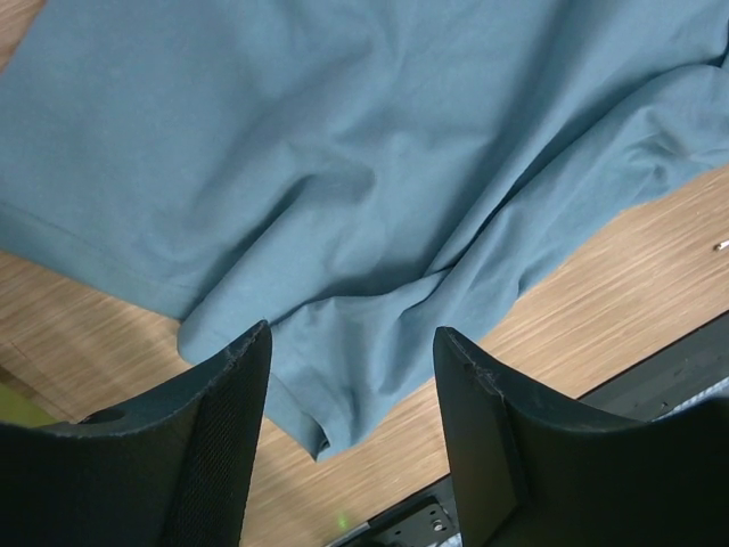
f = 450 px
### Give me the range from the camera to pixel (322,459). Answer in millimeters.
344 mm

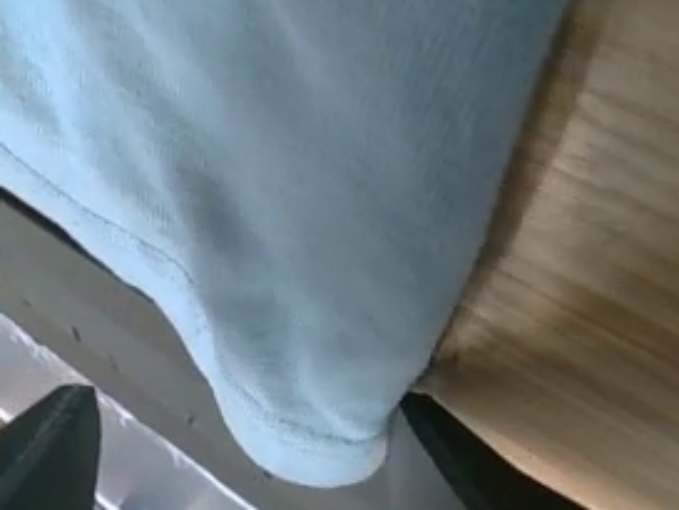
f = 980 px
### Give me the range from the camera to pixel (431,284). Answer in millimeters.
114 mm

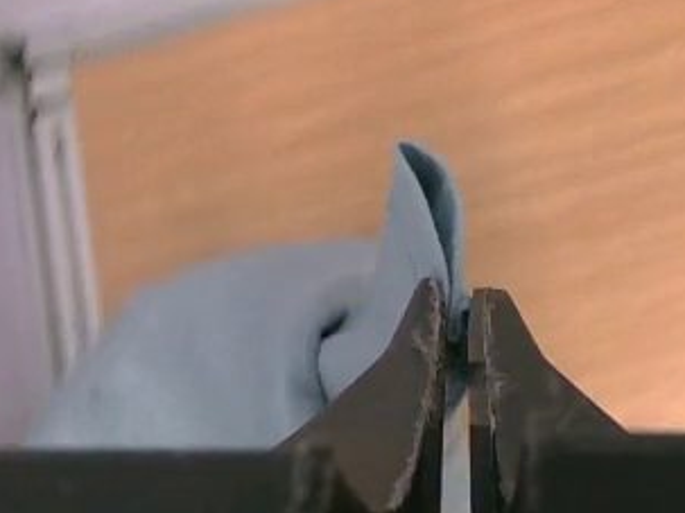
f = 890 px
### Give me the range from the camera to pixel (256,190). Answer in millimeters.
576 mm

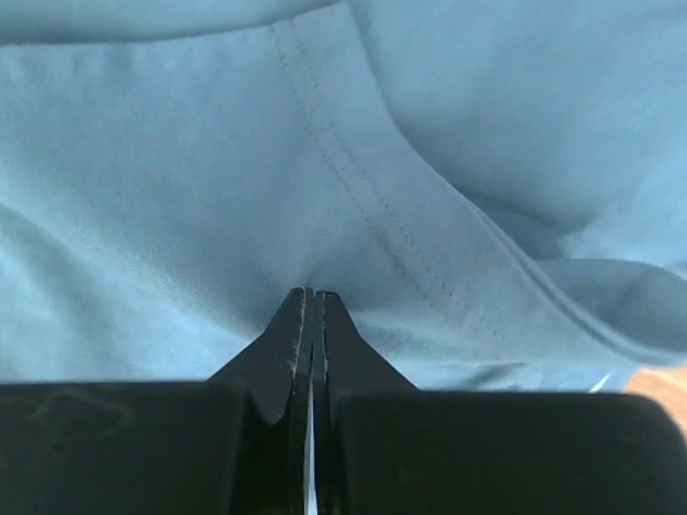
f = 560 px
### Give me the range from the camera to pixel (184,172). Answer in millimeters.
156 mm

